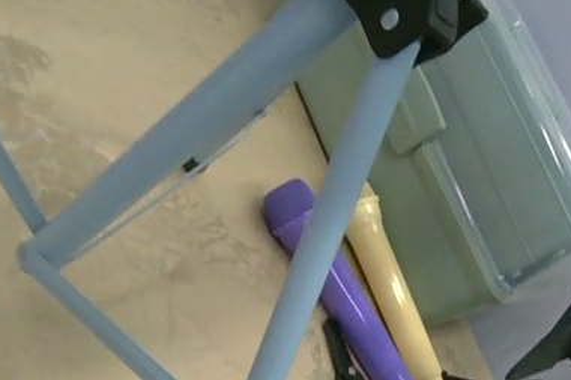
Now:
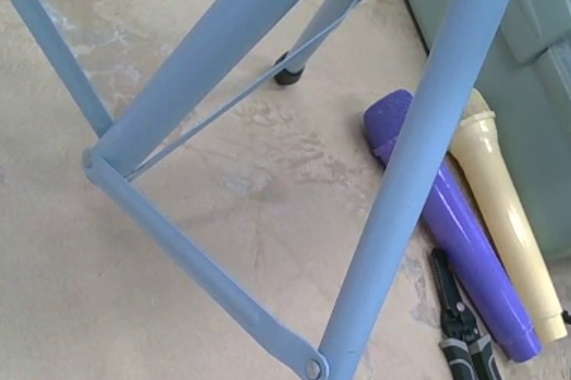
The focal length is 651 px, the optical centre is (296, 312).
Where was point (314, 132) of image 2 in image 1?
[219, 216]
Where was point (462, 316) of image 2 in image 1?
[353, 379]
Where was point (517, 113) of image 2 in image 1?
[397, 197]
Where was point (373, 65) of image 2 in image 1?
[270, 153]
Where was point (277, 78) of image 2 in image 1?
[185, 167]
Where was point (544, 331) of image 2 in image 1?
out of view
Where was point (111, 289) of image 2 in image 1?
[37, 366]
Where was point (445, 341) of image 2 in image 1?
out of view
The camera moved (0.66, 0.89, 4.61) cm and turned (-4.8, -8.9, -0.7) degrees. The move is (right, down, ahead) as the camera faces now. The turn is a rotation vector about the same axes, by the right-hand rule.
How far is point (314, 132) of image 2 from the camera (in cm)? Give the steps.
Match in image 1: (219, 216)
Lens distortion: small
With the camera's turn undone = (219, 216) rotated by (4.8, 8.9, 0.7) degrees = (322, 160)
Shift in y = 160 - 132 = 28 px
Pixels from centre = 160 - 312 = -152 px
Depth = (focal length · move down - pixels from centre · move ahead) / shift = (651 · 0.89 - (-152) · 4.61) / 28 = (579.39 - (-700.72)) / 28 = 1280.11 / 28 = 45.7 cm
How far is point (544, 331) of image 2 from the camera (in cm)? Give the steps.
Match in image 1: out of view, so can't triangulate
Depth by eye ≈ 55.1 cm
